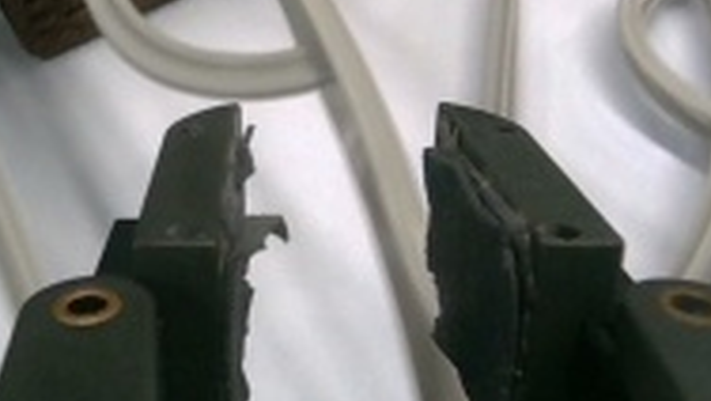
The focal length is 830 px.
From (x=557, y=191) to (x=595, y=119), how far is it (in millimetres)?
284

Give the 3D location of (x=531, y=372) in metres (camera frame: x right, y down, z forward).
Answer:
(0.017, 0.016, 0.082)

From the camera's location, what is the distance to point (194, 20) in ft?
1.436

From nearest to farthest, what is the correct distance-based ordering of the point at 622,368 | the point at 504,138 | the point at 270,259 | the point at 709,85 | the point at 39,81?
1. the point at 622,368
2. the point at 504,138
3. the point at 270,259
4. the point at 709,85
5. the point at 39,81

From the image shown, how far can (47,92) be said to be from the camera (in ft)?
1.353

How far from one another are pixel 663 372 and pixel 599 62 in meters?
0.333

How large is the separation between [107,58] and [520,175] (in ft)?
1.219

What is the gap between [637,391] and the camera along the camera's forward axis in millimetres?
73

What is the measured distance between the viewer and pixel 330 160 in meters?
0.360

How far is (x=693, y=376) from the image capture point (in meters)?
0.068

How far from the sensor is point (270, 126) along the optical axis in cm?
37.9

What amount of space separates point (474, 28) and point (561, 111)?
0.070 m

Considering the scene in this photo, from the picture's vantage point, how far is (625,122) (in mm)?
356

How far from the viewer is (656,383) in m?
0.070

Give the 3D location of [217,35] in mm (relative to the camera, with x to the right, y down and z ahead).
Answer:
(-73, -87, 426)

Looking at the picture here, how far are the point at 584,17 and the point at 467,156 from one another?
1.086 ft

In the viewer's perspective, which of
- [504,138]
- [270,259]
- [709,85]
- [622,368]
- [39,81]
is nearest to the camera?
[622,368]

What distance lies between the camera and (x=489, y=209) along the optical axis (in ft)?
0.288

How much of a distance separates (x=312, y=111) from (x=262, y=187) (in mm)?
49

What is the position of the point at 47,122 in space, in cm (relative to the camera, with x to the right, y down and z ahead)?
(-15.4, -3.9, 39.7)

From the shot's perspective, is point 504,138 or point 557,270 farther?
point 504,138

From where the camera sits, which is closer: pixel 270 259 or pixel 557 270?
pixel 557 270

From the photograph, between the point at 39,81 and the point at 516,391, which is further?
the point at 39,81
